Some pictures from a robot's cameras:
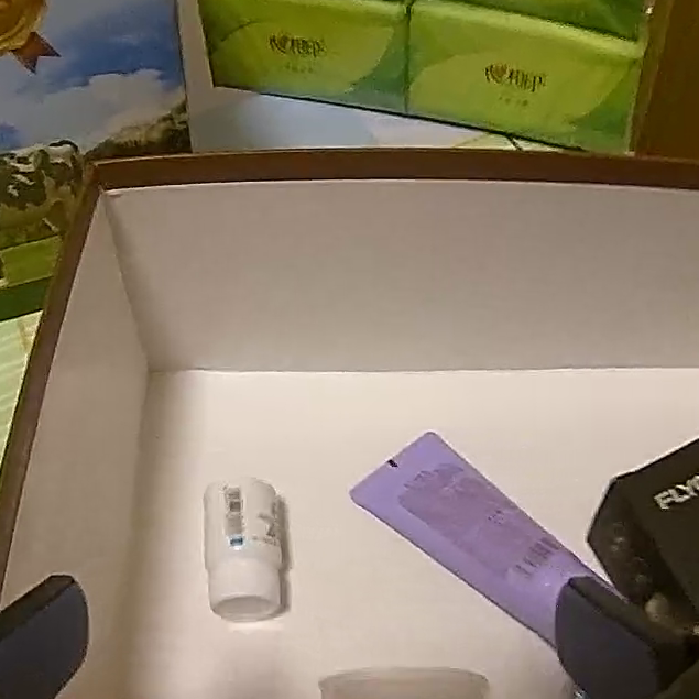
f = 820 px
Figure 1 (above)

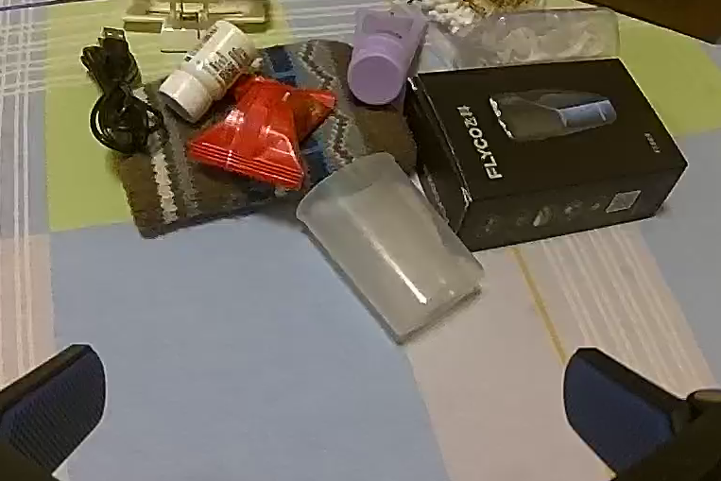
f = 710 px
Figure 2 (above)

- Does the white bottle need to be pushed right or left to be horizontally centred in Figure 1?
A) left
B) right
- B
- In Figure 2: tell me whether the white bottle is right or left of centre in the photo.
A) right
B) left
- B
